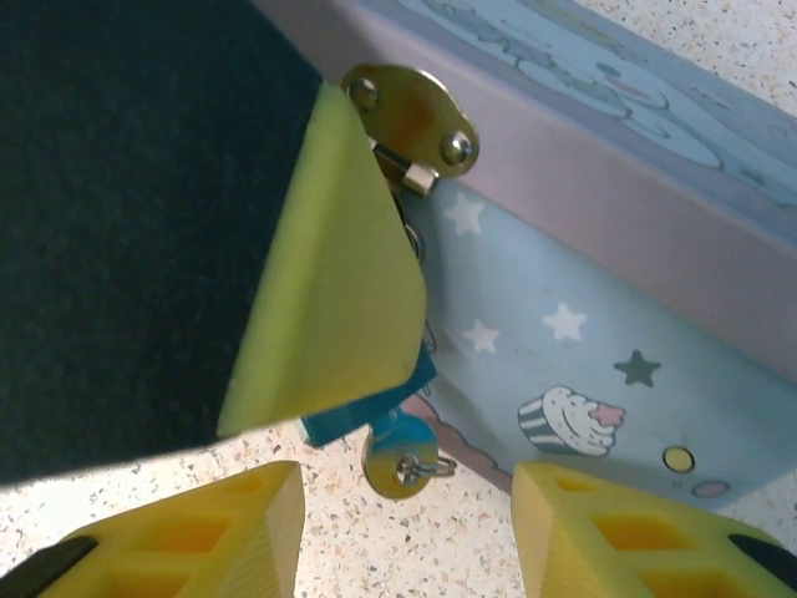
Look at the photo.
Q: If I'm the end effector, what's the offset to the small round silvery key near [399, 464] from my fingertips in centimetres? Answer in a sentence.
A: The fingertips will meet the small round silvery key near [399, 464] after a gripper-frame move of 0.2 cm to the left, 0.4 cm up and 0.1 cm forward.
